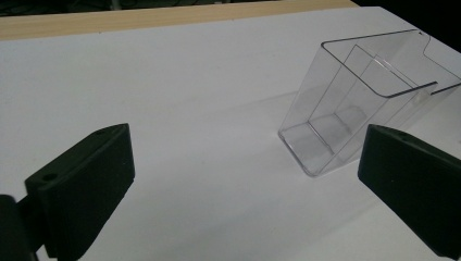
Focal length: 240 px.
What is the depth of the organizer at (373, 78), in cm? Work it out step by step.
Actual size ≈ 16.2 cm
Edge pixels: (284, 141), (429, 36)
Apparent size = √((429 − 284)² + (141 − 36)²) = 179 px
Distance = focal length × actual size / apparent size = 240 × 16.2 / 179 = 21.7 cm
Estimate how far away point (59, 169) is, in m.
0.060
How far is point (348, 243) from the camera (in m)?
0.186
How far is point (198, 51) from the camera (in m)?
0.314
